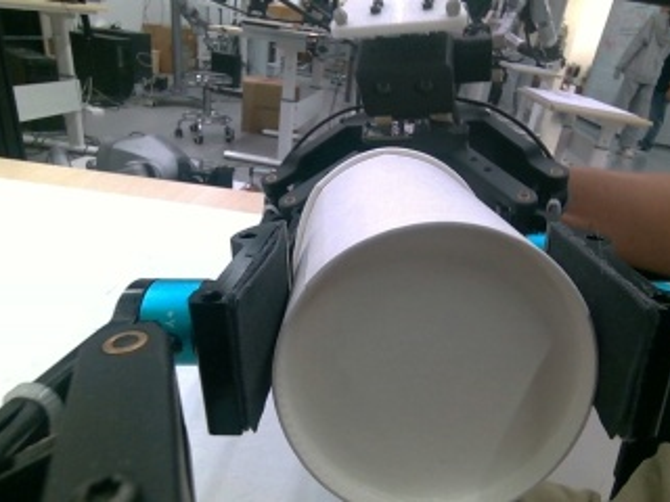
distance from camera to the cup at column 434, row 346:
8 centimetres.
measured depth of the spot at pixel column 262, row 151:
305 centimetres.
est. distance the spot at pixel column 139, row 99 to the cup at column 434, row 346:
445 centimetres.
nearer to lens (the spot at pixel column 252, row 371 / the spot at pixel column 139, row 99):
The spot at pixel column 252, row 371.
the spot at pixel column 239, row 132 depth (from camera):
347 centimetres.
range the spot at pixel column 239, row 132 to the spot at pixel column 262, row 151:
53 centimetres.
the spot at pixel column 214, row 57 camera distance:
454 centimetres.
